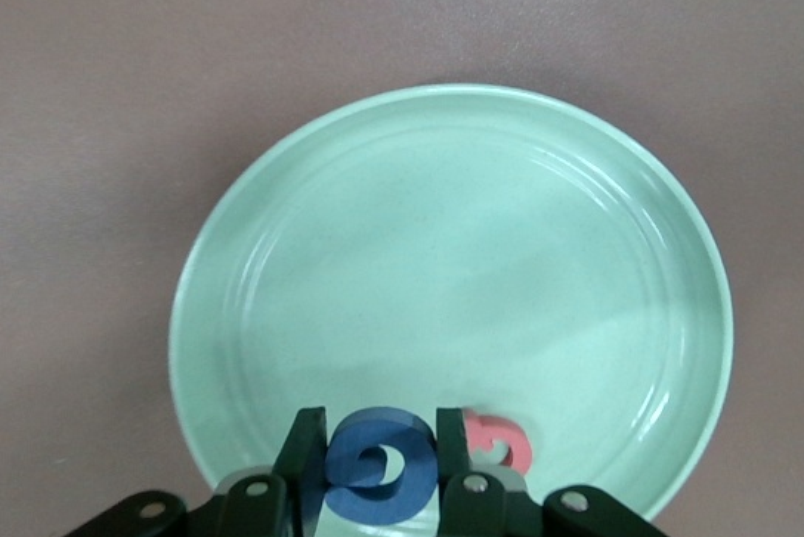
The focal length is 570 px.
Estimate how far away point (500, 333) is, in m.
0.223
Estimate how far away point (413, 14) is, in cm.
19.8
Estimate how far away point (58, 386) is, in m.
0.229
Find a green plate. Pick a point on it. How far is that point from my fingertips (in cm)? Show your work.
Where the fingertips would meet: at (379, 438), depth: about 16.4 cm
Green plate: at (470, 246), depth: about 21.4 cm
Forward = object depth - fingertip depth = 21.4 - 16.4 = 5.0 cm
Right of the fingertips: about 3.1 cm
Down from the fingertips: about -5.4 cm
Total distance = sqrt(forward^2 + right^2 + down^2) = sqrt(5.0^2 + 3.1^2 + (-5.4)^2) = 8.0 cm
